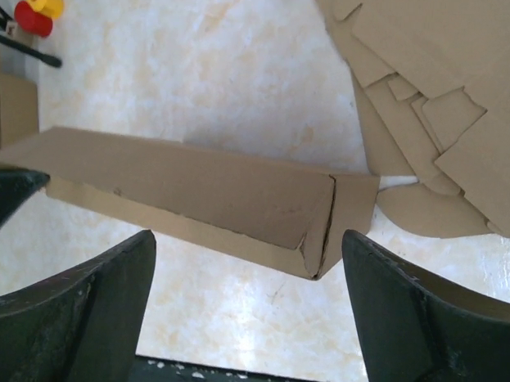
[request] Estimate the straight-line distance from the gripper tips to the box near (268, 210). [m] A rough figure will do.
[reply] 0.06 meters
